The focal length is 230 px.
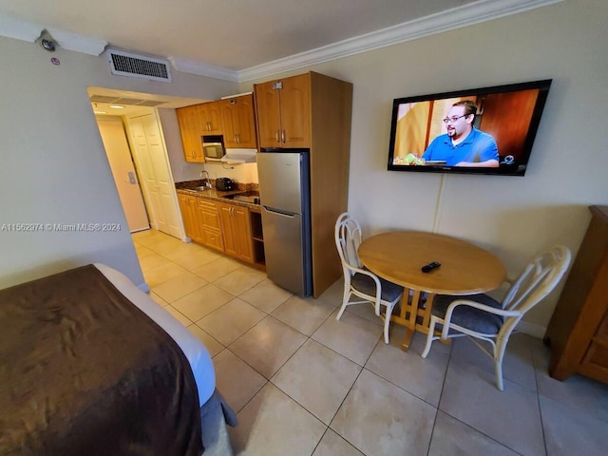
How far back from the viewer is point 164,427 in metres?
0.95

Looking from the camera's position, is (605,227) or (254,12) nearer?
(605,227)

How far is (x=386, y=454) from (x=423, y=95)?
251 cm

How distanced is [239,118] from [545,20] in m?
2.73

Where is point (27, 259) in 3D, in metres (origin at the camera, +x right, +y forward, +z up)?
(-2.35, 1.98, -0.27)

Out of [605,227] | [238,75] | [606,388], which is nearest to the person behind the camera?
[605,227]

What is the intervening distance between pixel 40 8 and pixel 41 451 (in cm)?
254

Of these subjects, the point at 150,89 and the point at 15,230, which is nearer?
the point at 15,230

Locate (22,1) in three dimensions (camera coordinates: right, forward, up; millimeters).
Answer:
(-1799, 1491, 1447)

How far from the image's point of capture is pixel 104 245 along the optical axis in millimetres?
2373

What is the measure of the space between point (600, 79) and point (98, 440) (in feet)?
10.2

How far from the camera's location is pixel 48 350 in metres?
1.10

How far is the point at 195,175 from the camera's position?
4062 mm

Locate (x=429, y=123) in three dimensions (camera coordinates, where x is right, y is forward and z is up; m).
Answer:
(1.04, 1.94, 0.87)

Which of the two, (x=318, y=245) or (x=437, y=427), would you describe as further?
(x=318, y=245)

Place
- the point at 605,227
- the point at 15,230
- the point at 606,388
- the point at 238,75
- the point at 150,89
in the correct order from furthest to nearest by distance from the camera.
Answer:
the point at 238,75 > the point at 150,89 > the point at 15,230 > the point at 606,388 > the point at 605,227

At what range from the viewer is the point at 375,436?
134 centimetres

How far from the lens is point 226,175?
383 cm

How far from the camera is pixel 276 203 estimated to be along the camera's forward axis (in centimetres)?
239

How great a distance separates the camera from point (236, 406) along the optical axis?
1.53m

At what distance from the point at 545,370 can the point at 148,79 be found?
442 centimetres

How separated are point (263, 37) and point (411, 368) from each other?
3.06 metres

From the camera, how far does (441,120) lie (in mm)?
1890
